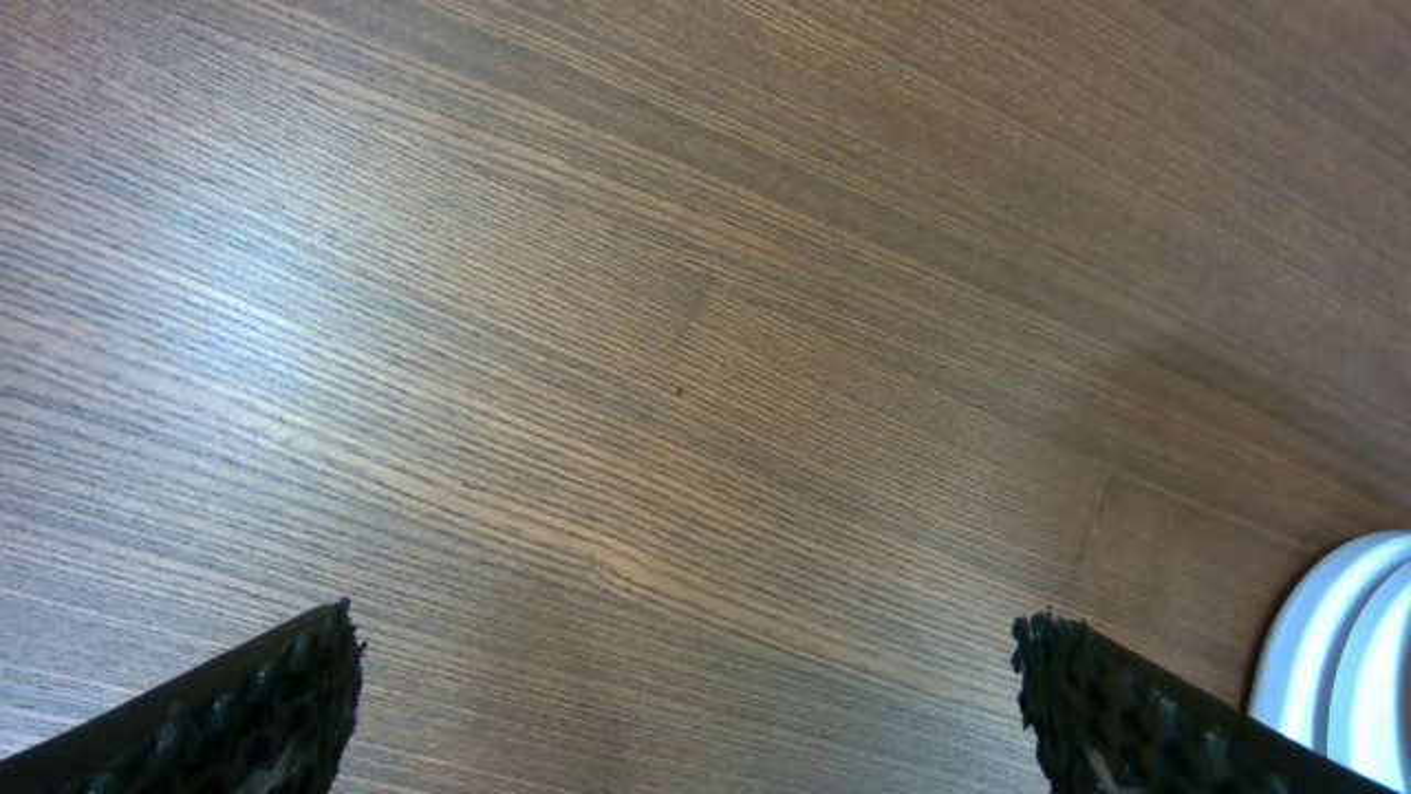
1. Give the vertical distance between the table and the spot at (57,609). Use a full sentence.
Relative to the table, the height of the spot at (57,609) is 0.000 meters.
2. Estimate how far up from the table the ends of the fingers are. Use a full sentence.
To bring its tips level with the table, the hand must descend 0.120 meters.
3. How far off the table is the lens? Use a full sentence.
The lens's height over the table is 0.215 meters.
